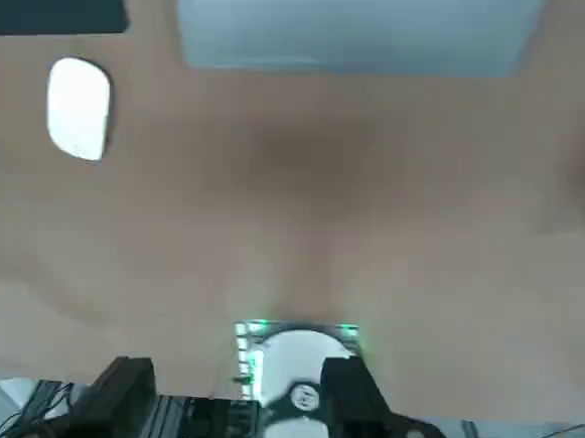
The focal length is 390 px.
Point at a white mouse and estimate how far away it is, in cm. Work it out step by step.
Position in the image: (78, 85)
Edge pixels: (47, 104), (108, 112)
Size in pixels = sqrt((108 - 47)**2 + (112 - 104)**2) = 62 px
Physical size ~ 6.5 cm
Depth = focal length * physical size / size in pixels = 390 * 6.5 / 62 = 40.9 cm
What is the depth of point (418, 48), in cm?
34.4
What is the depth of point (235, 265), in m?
0.546
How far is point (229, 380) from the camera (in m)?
0.741
